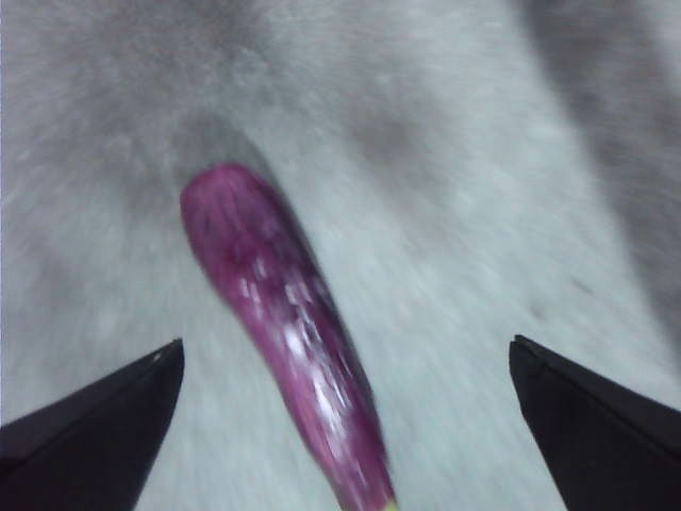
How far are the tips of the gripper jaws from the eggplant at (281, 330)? 5.0 centimetres
